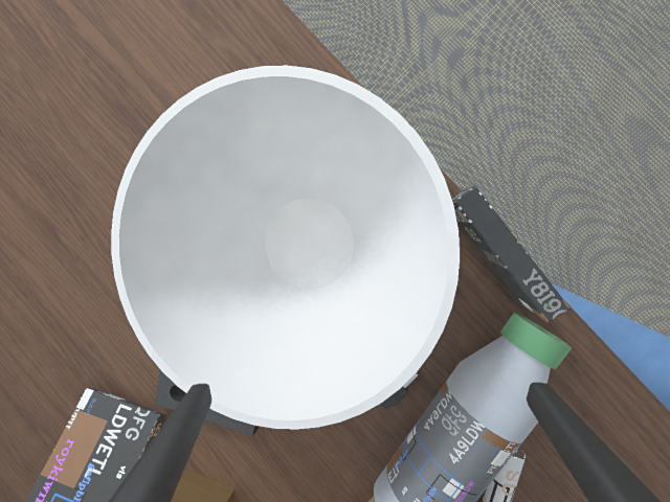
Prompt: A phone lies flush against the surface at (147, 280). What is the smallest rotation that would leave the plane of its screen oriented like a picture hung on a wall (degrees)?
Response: 23°

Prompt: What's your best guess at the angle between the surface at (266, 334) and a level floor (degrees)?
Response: 49°

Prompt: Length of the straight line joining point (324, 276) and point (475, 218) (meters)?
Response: 0.099 m

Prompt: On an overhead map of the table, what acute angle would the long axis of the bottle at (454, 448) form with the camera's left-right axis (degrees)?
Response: 60°

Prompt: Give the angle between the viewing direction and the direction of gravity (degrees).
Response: 12°

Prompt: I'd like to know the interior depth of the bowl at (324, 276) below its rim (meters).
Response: 0.067 m

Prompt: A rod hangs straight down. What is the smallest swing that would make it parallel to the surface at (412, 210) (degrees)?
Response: 32°

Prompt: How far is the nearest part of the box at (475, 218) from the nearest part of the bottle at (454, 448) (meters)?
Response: 0.005 m

